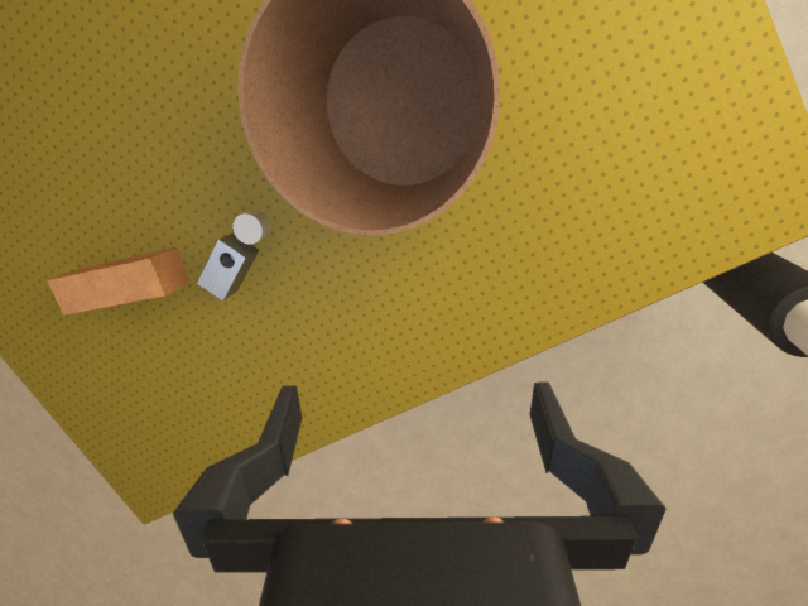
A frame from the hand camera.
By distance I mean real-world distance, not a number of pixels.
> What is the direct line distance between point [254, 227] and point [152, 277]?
about 0.15 meters
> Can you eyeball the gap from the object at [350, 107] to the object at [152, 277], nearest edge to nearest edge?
about 0.27 meters
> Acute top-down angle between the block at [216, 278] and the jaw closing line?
about 56°
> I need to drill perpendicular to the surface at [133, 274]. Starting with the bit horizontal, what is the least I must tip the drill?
about 90°
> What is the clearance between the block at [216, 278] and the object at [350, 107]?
about 0.17 meters
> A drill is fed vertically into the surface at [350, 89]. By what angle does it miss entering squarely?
about 0°
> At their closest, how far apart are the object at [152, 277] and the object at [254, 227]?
about 0.11 meters
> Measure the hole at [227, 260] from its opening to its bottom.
about 0.03 meters
